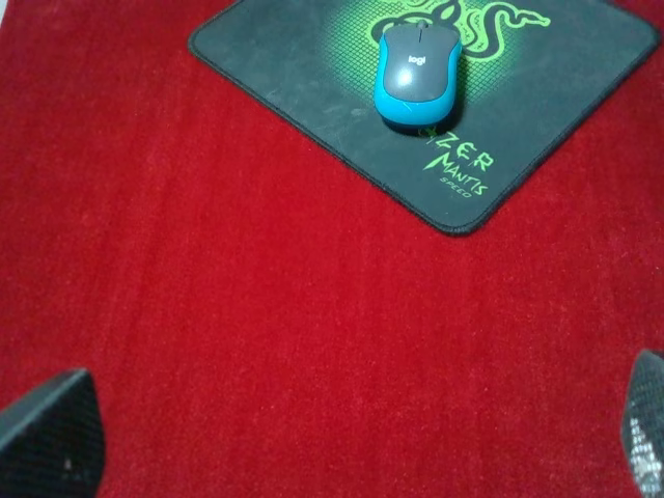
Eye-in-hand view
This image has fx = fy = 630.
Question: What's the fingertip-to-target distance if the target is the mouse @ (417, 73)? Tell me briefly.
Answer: The distance from the fingertips to the mouse @ (417, 73) is 13.1 in.

